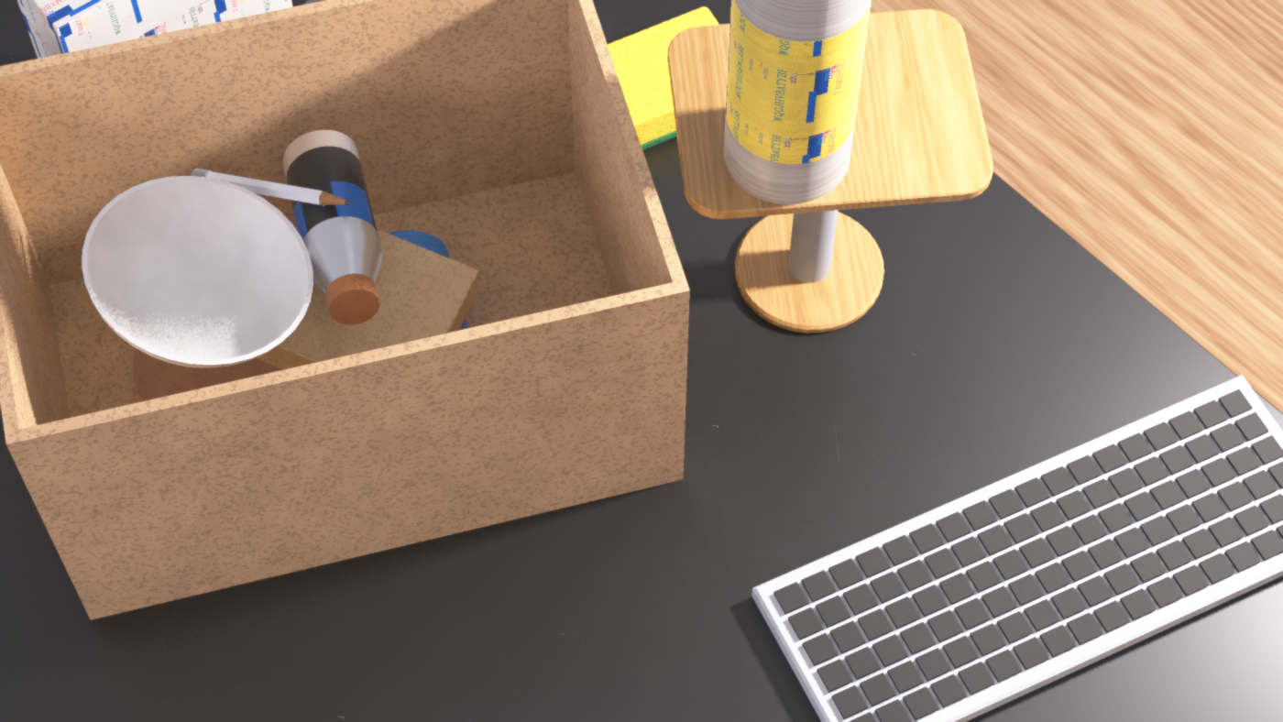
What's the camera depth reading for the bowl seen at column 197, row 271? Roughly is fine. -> Approximately 4 feet.
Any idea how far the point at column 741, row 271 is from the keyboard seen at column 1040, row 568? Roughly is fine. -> Approximately 1 foot.
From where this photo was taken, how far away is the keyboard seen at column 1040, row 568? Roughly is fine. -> It's 5 feet away.
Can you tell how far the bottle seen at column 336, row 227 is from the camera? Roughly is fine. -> Maybe 4 feet.
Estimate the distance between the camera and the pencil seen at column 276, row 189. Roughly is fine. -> That's 4 feet.
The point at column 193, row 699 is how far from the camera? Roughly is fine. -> The camera is 5 feet from the point at column 193, row 699.
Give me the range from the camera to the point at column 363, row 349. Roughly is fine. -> Its depth is about 5 feet.
